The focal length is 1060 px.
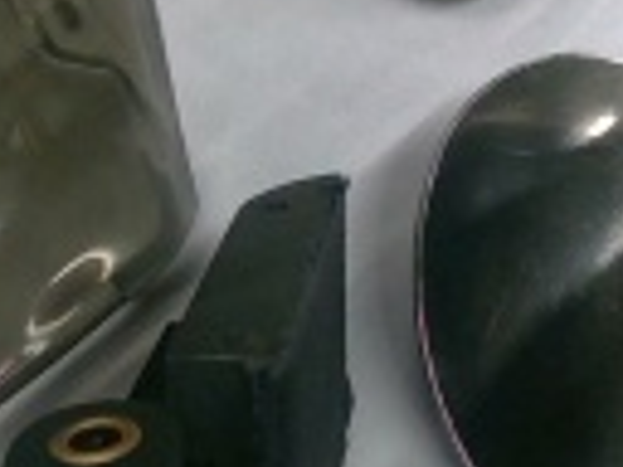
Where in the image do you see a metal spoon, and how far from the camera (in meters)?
(557, 308), 0.089 meters

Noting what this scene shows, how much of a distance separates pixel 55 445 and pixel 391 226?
0.187 feet

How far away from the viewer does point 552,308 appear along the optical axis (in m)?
0.089

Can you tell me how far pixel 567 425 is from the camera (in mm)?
89

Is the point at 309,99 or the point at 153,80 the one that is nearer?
the point at 153,80

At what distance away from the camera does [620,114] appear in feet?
0.297

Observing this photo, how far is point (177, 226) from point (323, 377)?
1.35 inches

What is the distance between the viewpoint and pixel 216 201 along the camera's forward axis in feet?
0.391

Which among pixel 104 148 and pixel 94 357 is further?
pixel 94 357

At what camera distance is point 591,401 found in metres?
0.088

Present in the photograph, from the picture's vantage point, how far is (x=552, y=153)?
0.295ft

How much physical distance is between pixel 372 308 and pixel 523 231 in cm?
2.8

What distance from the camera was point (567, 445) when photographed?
3.57 inches

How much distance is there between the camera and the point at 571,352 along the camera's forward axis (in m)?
0.088

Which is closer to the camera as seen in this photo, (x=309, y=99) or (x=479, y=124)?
(x=479, y=124)

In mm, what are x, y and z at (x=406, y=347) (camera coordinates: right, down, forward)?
(10, 12, 112)

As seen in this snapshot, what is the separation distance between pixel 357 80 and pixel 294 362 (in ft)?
0.195

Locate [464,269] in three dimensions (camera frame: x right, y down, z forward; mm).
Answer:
(13, 3, 90)
